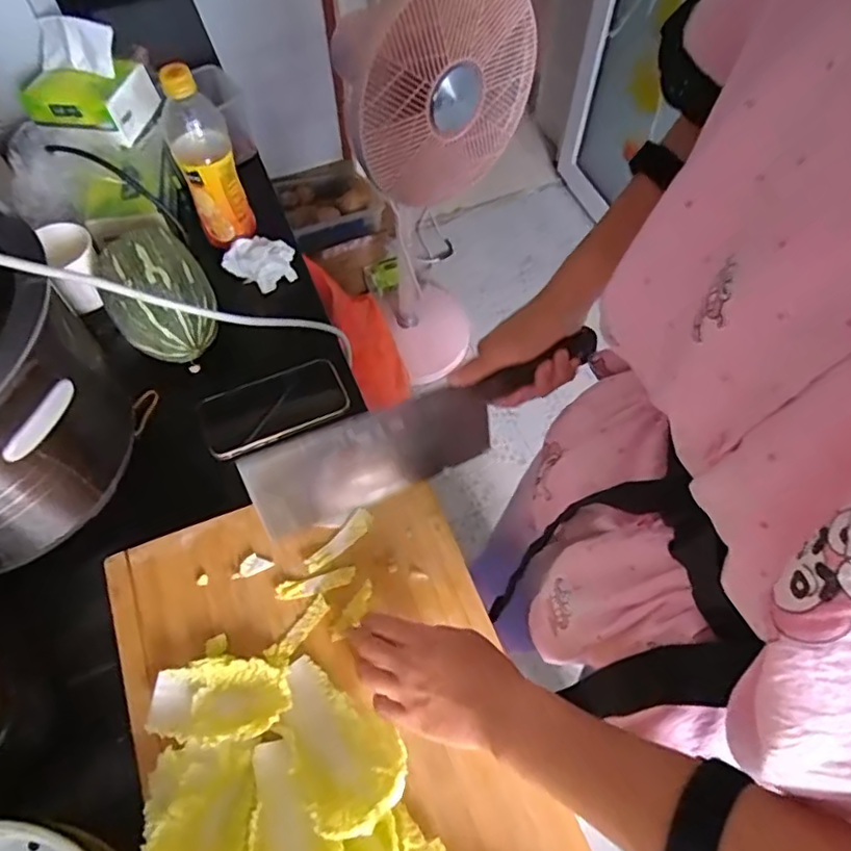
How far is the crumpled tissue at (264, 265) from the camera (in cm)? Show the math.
Edges: (221, 264), (292, 265)
Actual span: about 8.4 cm
Span in the image = sqrt((292 - 221)^2 + (265 - 264)^2) = 71 px
Focal length: about 610 px
Depth = focal length * actual span / span in the image = 610 * 8.4 / 71 = 72.2 cm
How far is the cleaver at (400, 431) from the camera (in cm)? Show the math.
Edges: (245, 484), (596, 347)
Actual span: about 31.5 cm
Span in the image = sqrt((596 - 245)^2 + (484 - 347)^2) = 377 px
Depth = focal length * actual span / span in the image = 610 * 31.5 / 377 = 51.0 cm
